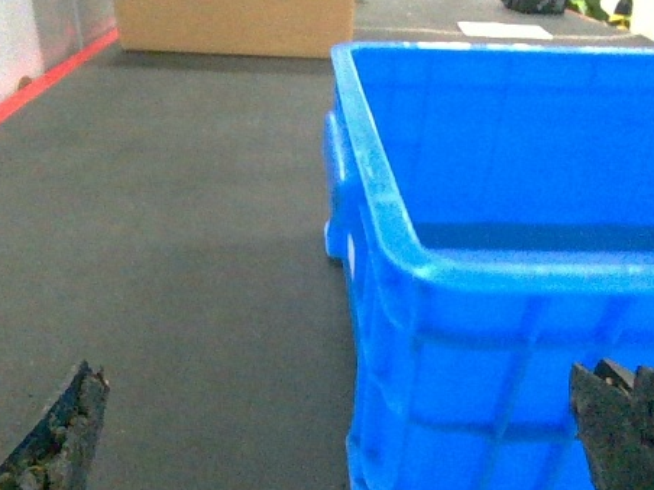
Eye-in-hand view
Question: What is the depth value of pixel 450,200?
Answer: About 0.541 m

Question: How far away from the viewer does pixel 431,51 sit?
Answer: About 0.465 m

Question: Give me the range from the camera to pixel 129,159.
Answer: About 0.706 m

Question: Is it the case that pixel 62,61 is closer to the camera than pixel 350,415? Write 1 for yes and 0 for no.
Answer: 0

Question: How far does the camera sit from pixel 200,84?
Answer: About 0.979 m

Question: what is distance of pixel 136,33 to the camera
Answer: About 1.124 m

